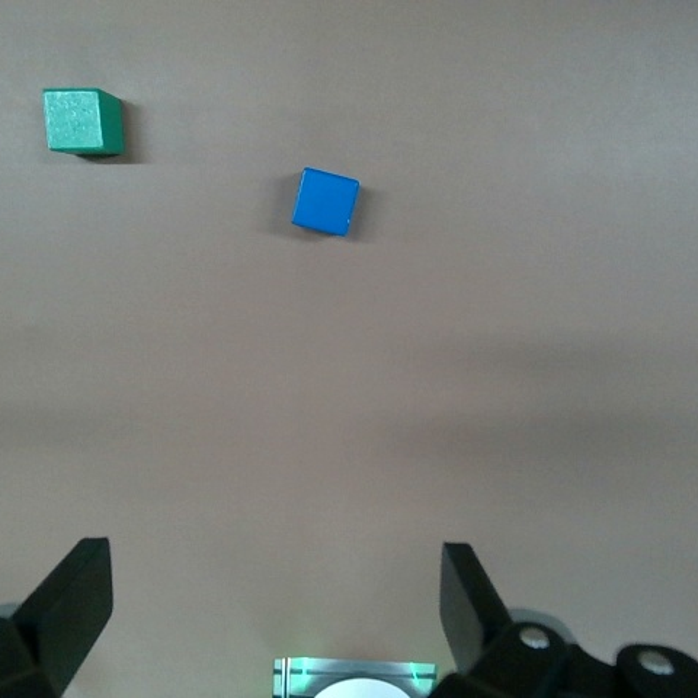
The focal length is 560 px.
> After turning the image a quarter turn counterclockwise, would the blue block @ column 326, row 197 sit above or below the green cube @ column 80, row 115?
above
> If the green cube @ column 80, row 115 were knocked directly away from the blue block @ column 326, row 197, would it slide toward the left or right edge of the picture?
left
